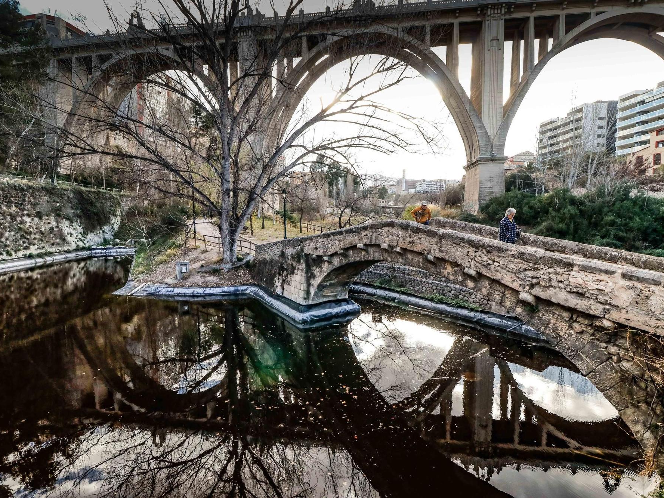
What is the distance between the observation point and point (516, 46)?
770 inches

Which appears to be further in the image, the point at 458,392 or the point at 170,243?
the point at 170,243

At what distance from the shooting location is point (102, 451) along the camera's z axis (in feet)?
15.3

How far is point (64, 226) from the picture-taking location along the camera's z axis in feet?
74.0

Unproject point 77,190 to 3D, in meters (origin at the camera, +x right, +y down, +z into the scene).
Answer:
(-19.49, -4.47, 24.57)

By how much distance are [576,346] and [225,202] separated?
476 inches

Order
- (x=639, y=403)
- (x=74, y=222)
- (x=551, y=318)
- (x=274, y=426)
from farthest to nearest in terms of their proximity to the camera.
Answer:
(x=74, y=222) > (x=274, y=426) > (x=551, y=318) > (x=639, y=403)

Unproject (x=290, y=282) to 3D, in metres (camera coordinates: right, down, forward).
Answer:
(-1.41, 1.18, 10.79)

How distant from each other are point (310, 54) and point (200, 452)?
2136cm

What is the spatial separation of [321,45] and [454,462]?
21.4m

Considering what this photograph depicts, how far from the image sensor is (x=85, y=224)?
967 inches

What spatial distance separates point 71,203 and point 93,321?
18.8 meters

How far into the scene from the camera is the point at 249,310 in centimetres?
1139

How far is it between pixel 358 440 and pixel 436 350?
3.66 metres

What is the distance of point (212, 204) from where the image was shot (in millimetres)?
12750

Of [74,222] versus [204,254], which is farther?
[74,222]

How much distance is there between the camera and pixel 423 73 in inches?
805

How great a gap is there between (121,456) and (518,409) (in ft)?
20.9

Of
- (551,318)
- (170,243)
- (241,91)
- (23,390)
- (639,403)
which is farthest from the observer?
(170,243)

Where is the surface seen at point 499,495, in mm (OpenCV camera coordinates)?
(2018, 2965, 3666)

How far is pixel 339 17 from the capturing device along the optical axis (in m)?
11.3

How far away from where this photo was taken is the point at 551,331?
4039mm

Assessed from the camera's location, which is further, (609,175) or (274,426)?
(609,175)
